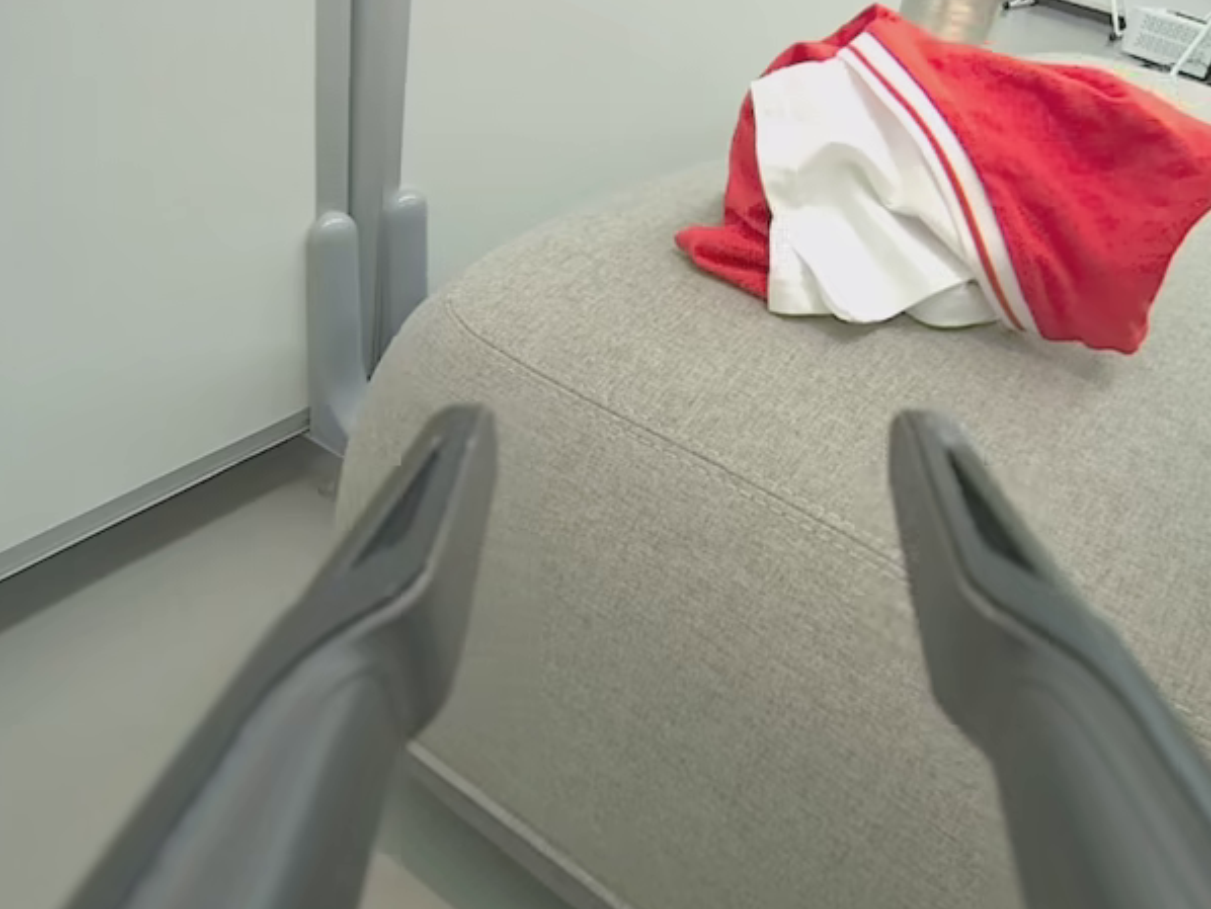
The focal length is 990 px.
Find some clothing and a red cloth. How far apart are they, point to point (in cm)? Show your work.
Clothing: pixel (971, 187), depth ~ 39.6 cm
Red cloth: pixel (1096, 160), depth ~ 38.3 cm
Offset across the image ~ 4.6 cm
Depth offset = 39.6 - 38.3 = 1.3 cm
Straight-line distance = sqrt(offset across the image**2 + depth offset**2) = sqrt(4.6**2 + 1.3**2) = 4.8 cm
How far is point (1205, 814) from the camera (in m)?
0.064
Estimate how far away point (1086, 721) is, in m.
0.072
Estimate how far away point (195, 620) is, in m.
0.653
